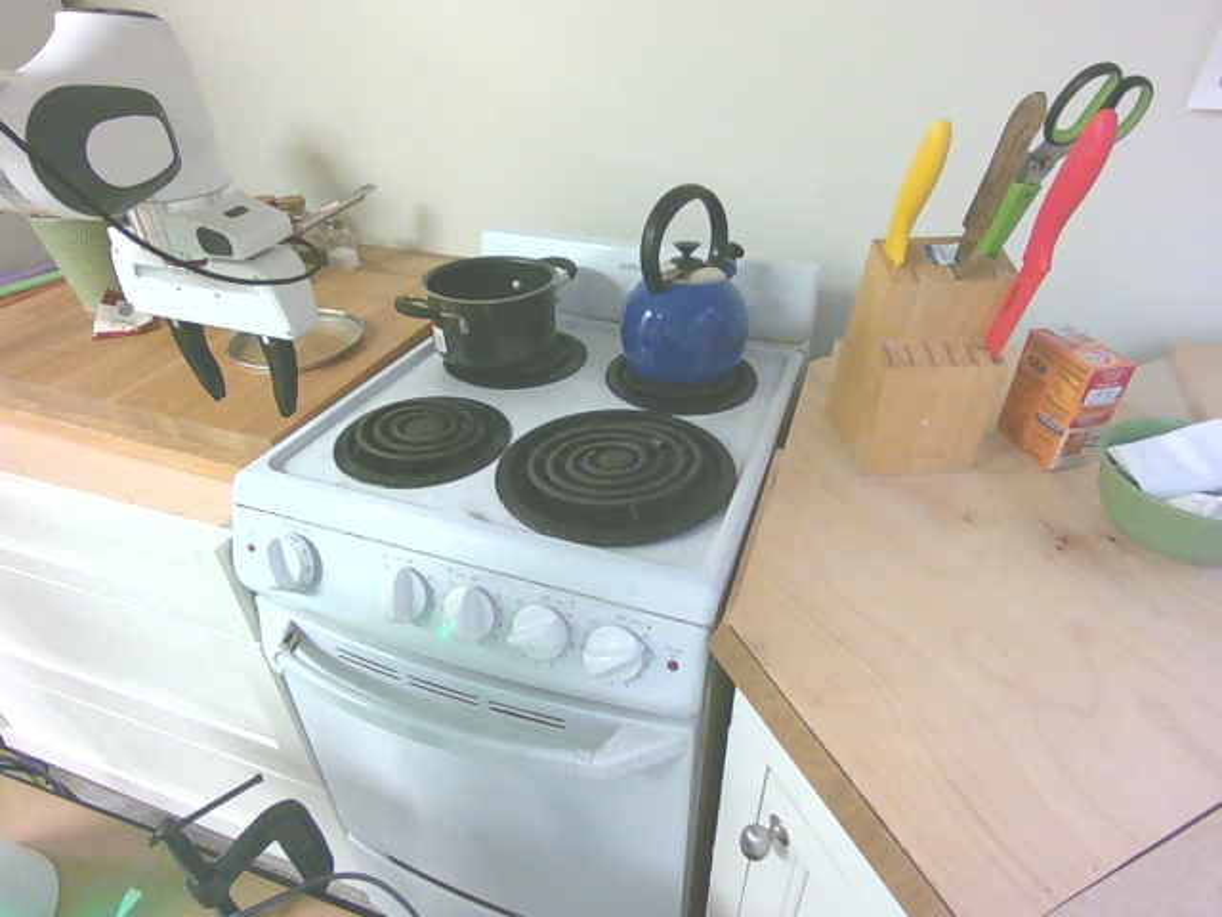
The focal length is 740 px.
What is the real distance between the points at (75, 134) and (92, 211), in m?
0.052
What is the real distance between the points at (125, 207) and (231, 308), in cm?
13.3
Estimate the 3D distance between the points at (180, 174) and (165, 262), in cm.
8.7
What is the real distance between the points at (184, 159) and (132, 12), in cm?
10.0
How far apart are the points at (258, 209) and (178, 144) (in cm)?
7.9
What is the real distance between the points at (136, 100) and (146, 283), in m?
0.206
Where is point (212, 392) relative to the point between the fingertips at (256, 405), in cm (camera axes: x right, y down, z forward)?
-4.2, -1.3, -0.4
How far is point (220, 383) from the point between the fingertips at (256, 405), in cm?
4.5
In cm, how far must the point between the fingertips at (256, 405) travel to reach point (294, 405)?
4.8
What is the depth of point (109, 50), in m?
0.523
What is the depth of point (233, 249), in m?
0.600
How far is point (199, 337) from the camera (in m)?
0.723
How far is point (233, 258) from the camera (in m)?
0.615
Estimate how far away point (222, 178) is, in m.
0.620
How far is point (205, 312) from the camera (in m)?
0.675
